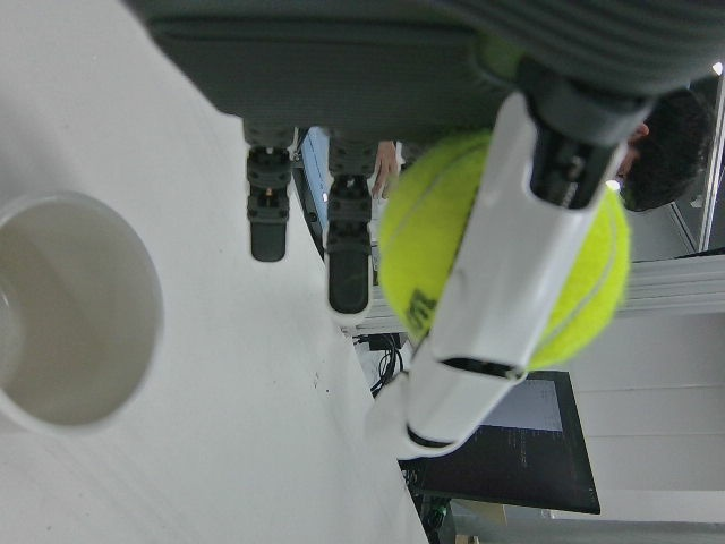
The cup near column 68, row 312 is it farther from camera than the surface at column 219, row 453?
(A) No (B) Yes
A
The ball near column 588, row 270 is it farther from camera than the surface at column 181, row 44?
(A) Yes (B) No
A
The surface at column 151, row 50 is it farther from camera than the surface at column 496, row 466?
(A) Yes (B) No
B
